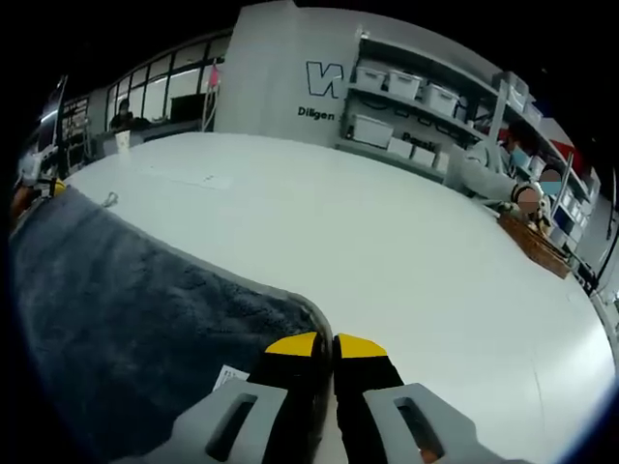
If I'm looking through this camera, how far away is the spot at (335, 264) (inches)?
7.4 in.
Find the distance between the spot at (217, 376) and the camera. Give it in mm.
83 mm.
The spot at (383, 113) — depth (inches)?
77.9 in.
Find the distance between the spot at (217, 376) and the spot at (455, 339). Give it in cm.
18.1 cm.
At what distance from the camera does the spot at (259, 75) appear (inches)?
72.4 in.
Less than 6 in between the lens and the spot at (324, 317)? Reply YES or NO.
YES.
